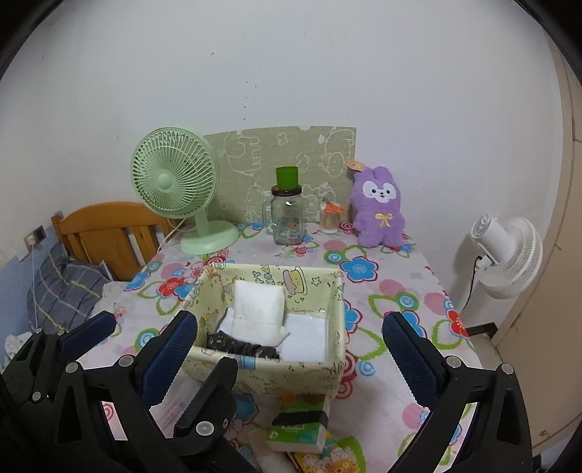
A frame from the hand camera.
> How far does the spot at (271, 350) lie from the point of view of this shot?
Around 10.0 inches.
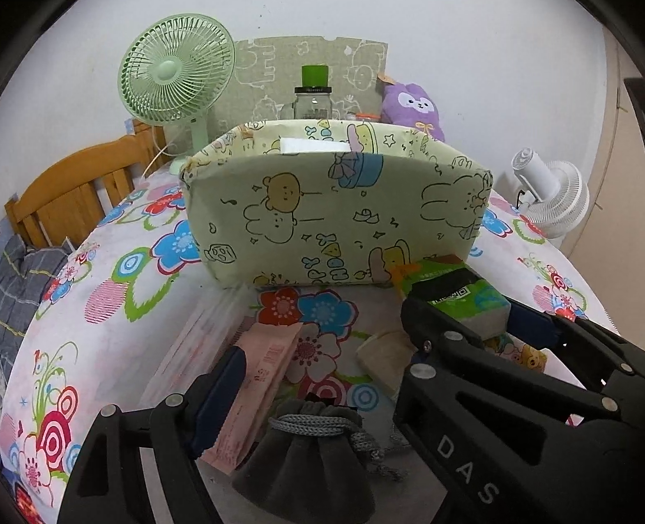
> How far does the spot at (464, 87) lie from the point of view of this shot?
Around 19.6 inches.
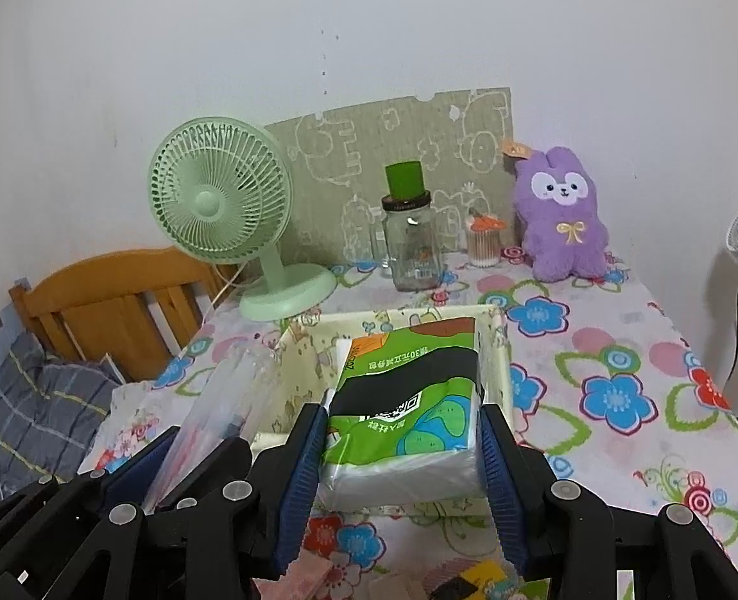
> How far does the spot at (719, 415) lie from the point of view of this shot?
Around 10.0 inches.
